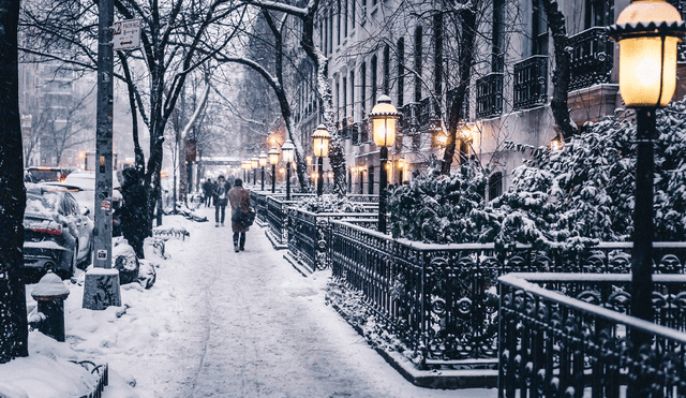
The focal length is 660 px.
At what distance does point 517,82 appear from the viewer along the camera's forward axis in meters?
17.0

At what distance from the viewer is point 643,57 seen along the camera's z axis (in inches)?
158

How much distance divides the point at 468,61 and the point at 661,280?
8.30 m

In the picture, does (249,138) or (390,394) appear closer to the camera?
(390,394)

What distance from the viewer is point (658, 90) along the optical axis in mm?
3996

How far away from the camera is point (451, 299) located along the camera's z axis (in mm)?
6414

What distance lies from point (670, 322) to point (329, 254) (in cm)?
895

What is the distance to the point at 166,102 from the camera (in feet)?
51.7

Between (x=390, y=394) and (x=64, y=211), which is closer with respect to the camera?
(x=390, y=394)

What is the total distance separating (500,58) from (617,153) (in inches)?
353

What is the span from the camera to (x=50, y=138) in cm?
7581

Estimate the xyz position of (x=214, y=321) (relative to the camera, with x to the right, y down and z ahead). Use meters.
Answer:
(-1.78, 1.70, 9.25)

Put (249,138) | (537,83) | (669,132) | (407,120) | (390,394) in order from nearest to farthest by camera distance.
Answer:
(390,394) → (669,132) → (537,83) → (407,120) → (249,138)

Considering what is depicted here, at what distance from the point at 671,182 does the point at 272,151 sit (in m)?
23.4

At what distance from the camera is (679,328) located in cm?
484

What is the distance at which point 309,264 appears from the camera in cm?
1408

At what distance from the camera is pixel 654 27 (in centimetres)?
391

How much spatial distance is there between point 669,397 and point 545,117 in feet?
42.9

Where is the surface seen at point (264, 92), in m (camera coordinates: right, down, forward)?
(-6.06, -8.17, 51.16)

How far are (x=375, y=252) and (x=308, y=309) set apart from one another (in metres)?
2.57

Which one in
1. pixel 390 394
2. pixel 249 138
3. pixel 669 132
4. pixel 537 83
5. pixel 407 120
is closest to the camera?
pixel 390 394

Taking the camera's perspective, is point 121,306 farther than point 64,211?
No

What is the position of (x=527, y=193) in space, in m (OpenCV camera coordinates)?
(1.87, -0.05, 6.71)
